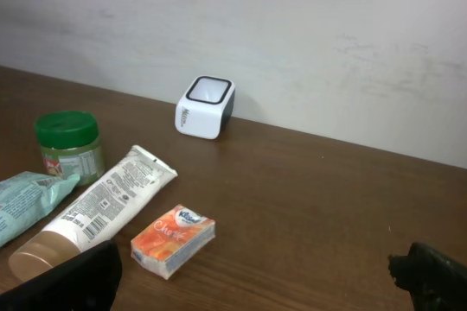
[request] How much left-right adjustment before the fingers are lined up with the orange tissue pack?
[reply] 88 mm to the left.
[request] How far does the hand have to reach forward to get level with the orange tissue pack?
[reply] About 152 mm.
